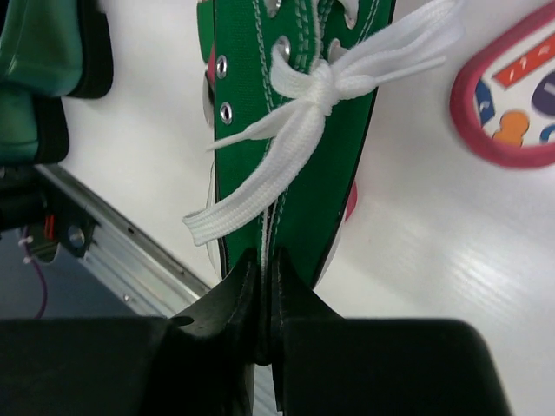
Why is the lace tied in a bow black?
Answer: The lace tied in a bow is white, not black.
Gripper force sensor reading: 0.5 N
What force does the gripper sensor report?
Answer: The gripper sensor reports a force of 0.5 N.
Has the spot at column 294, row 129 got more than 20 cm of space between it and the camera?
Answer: No
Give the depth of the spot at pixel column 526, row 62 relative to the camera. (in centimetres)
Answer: The distance from the camera to the spot at pixel column 526, row 62 is 18.9 cm.
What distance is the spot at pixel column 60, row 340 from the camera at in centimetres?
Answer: The spot at pixel column 60, row 340 is at a depth of 3.3 cm.
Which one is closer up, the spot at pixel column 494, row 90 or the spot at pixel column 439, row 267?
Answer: For the spot at pixel column 494, row 90 versus the spot at pixel column 439, row 267, closer to the camera is the spot at pixel column 494, row 90.
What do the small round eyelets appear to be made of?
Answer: The eyelets appear to be made of metal.
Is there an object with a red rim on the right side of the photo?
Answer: Yes, there is.
